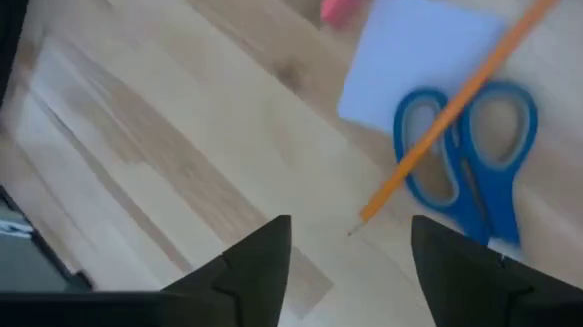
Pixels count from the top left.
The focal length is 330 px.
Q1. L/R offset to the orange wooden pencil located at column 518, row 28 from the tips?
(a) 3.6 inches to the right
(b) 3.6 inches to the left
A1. (a) 3.6 inches to the right

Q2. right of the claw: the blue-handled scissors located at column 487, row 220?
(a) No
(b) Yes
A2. (b) Yes

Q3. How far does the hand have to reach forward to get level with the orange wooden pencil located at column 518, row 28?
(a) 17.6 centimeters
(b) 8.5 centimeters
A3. (b) 8.5 centimeters

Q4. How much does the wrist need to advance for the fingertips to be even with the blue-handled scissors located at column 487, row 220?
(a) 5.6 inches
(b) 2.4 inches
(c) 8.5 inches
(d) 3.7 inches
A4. (b) 2.4 inches

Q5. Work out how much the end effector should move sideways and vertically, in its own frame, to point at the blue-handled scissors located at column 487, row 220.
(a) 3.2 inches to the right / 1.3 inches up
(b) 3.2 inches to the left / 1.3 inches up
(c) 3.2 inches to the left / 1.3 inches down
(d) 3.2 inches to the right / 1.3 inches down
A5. (d) 3.2 inches to the right / 1.3 inches down

